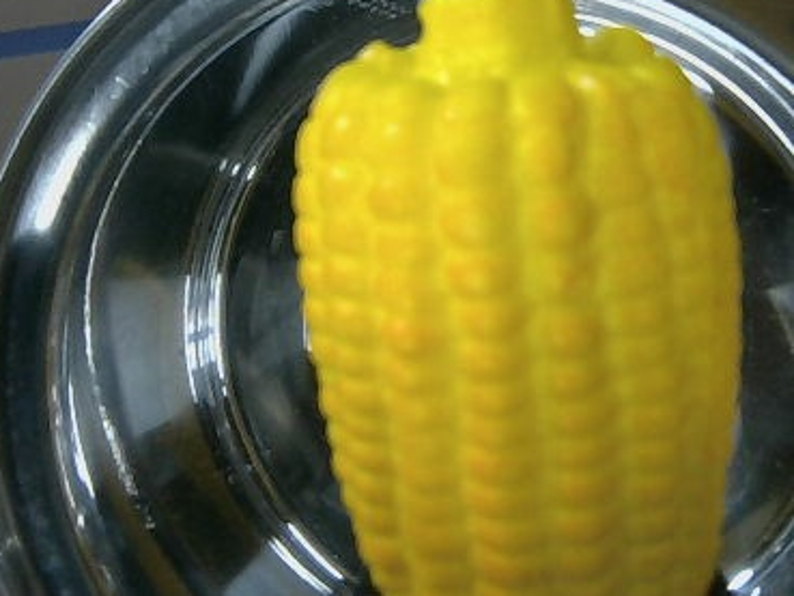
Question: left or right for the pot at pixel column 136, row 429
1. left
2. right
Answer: 1

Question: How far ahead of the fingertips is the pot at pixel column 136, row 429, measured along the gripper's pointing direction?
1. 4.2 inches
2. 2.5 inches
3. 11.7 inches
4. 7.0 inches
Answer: 1

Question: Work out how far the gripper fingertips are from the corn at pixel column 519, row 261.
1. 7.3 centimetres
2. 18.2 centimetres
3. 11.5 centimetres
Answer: 1

